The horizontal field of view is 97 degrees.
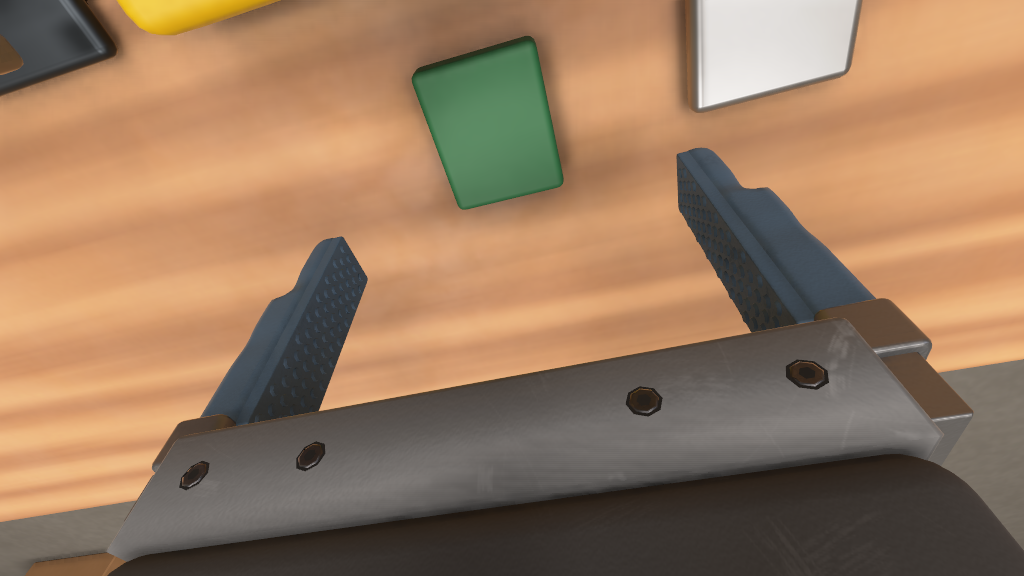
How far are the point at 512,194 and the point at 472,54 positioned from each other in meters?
0.052

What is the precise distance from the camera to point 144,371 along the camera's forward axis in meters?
0.266

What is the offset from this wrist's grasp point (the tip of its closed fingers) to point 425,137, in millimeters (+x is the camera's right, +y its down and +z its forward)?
(-33, -38, 29)

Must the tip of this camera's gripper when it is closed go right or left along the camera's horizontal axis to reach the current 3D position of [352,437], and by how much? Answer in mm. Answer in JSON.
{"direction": "left", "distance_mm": 23}

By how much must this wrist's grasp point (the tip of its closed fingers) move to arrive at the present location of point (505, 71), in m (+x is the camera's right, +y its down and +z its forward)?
(-0.001, -0.052, 0.002)

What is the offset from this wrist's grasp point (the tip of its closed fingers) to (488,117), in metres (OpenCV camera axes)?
(-0.007, -0.039, 0.012)

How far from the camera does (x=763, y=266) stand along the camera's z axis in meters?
0.093

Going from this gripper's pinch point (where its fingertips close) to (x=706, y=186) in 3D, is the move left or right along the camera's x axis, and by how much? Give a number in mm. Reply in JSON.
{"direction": "right", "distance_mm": 53}

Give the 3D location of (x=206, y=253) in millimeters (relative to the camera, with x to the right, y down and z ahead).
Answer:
(-145, -16, 216)

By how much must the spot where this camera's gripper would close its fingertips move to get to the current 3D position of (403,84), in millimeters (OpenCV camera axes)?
(-39, -54, 17)

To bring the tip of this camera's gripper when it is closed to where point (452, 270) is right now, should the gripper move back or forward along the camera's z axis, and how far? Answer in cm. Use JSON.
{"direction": "forward", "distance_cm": 7.0}

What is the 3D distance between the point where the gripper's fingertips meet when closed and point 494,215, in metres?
0.052

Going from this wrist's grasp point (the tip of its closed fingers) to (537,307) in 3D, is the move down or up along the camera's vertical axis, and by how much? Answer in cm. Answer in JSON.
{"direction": "down", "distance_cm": 3.2}

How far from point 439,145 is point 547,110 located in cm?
4.2

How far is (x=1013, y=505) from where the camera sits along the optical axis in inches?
78.68

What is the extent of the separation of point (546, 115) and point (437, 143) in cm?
4.2

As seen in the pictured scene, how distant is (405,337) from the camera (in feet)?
0.821

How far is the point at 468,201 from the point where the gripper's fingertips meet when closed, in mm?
38

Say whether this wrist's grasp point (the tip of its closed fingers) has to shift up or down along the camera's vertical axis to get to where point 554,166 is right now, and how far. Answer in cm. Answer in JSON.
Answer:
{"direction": "up", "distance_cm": 2.5}

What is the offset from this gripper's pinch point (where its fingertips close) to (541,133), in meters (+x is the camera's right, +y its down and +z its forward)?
(0.012, -0.035, 0.015)
